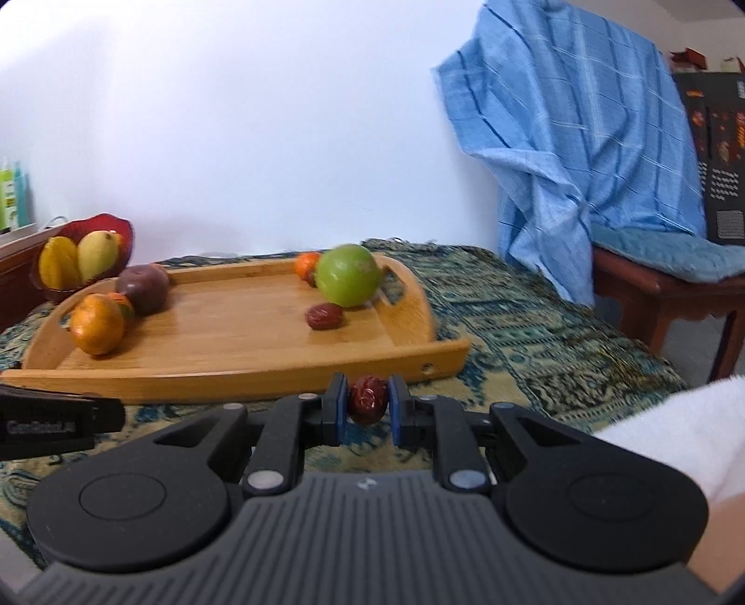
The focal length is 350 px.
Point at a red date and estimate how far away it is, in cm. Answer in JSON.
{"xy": [366, 406], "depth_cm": 11.3}
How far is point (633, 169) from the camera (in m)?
0.624
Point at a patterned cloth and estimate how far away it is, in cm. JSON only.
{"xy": [541, 352], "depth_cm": 26.4}
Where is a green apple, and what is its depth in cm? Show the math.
Position in the image: (348, 274)
Opposite edges: (332, 249), (363, 303)
Span in pixels = sqrt((363 - 332)^2 + (303 - 249)^2) = 62 px
Physical span ≈ 5.6 cm
Depth = focal length * physical span / span in pixels = 350 * 5.6 / 62 = 31.6 cm
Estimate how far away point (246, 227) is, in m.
0.691
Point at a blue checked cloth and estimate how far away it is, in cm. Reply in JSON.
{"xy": [565, 101], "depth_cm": 57.9}
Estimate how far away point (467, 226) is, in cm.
76.3
